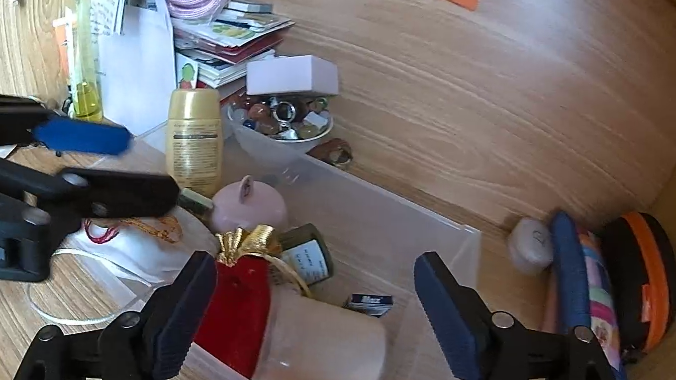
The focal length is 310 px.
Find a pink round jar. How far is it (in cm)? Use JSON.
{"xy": [250, 203], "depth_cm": 22.0}
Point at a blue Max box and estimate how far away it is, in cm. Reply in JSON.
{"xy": [369, 300], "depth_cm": 17.6}
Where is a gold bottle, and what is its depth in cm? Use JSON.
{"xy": [194, 145], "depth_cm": 22.9}
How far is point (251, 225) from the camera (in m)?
0.21
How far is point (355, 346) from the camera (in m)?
0.14
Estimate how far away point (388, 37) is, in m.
0.29
